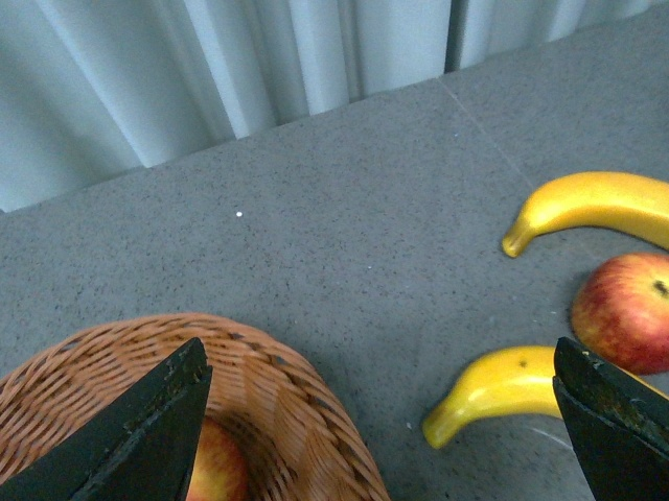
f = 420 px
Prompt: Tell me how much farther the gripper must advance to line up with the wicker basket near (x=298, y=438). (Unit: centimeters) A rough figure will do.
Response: Around 6 cm forward.

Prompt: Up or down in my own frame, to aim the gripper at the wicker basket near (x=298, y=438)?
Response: It's down.

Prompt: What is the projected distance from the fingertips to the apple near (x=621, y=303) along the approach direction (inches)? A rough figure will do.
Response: 4 in.

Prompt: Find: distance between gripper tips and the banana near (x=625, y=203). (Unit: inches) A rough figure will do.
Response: My estimate: 11 in.

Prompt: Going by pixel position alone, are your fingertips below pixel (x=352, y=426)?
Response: No.

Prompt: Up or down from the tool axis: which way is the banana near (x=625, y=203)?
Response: Shift down.

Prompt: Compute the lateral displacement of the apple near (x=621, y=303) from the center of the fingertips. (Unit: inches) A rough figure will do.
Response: Best guess: 6 in to the right.

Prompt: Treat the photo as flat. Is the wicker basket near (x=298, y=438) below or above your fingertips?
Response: In the photo, the wicker basket near (x=298, y=438) is below the fingertips.

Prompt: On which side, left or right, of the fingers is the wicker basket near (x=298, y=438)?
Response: Left, I think.

